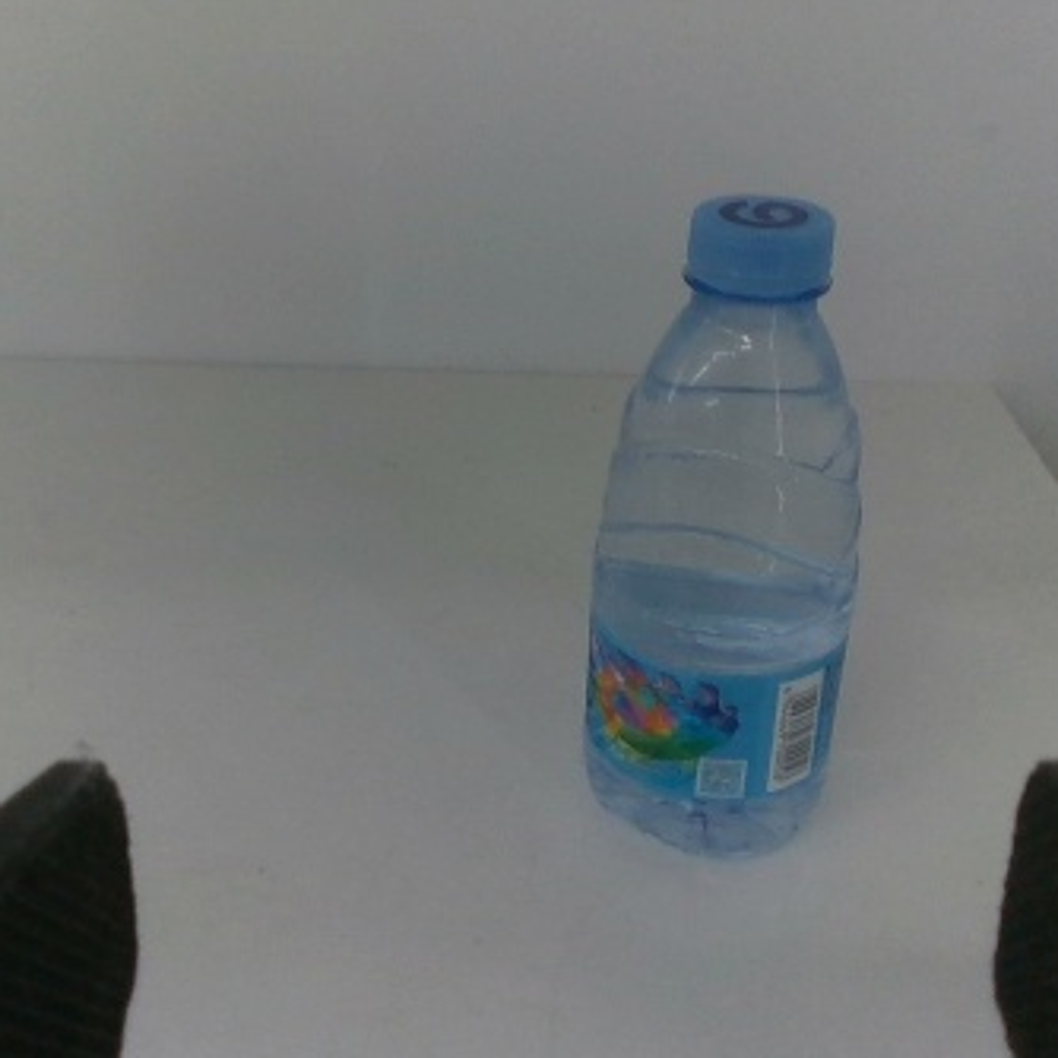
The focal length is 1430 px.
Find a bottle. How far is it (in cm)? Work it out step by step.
Location: (730, 517)
Edge pixels: (605, 506), (855, 542)
Size in pixels = √((855 − 605)² + (542 − 506)²) = 253 px
Physical size ≈ 6.0 cm
Distance = focal length × physical size ÷ size in pixels = 1430 × 6.0 ÷ 253 = 33.9 cm
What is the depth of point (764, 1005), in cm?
33.9
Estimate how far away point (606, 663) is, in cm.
36.3
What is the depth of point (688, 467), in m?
0.328
